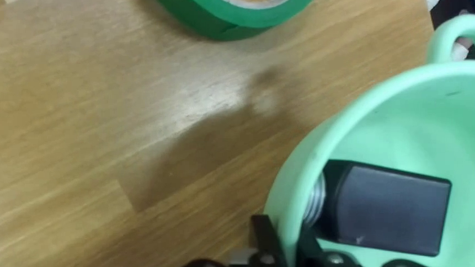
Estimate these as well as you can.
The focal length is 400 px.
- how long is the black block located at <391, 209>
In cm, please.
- Approximately 5.4cm
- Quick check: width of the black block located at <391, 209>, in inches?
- Approximately 1.3in
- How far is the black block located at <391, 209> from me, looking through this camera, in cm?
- Approximately 16.7cm
